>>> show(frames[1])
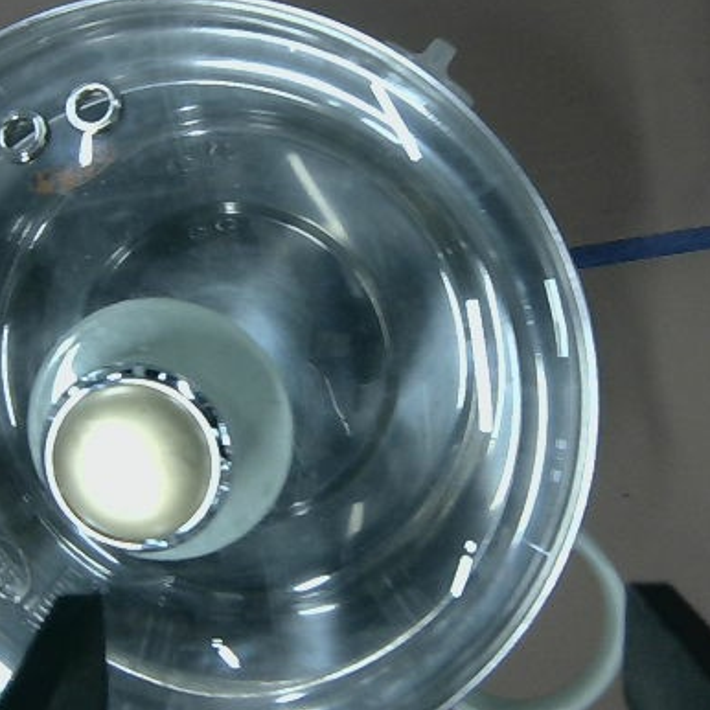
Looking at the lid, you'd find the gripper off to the right in this shot.
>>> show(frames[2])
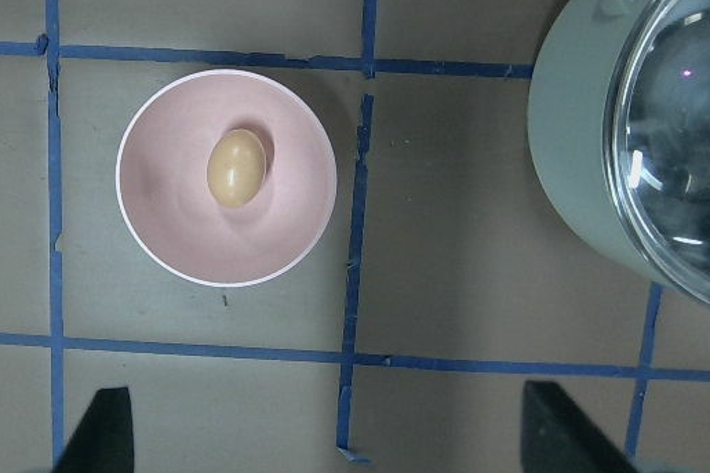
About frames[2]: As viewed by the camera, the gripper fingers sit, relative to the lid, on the left.
